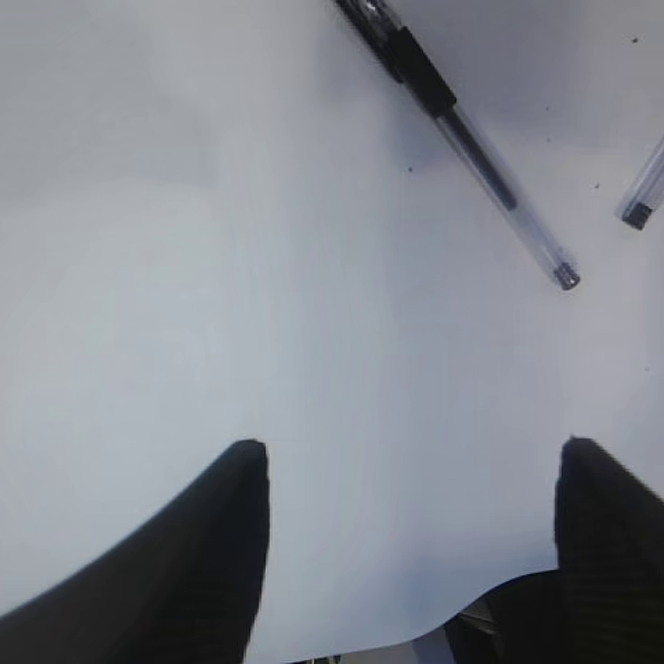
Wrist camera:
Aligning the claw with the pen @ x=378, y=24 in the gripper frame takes 11 millimetres to the left and 80 millimetres up.
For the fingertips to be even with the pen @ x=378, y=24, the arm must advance 145 millimetres.
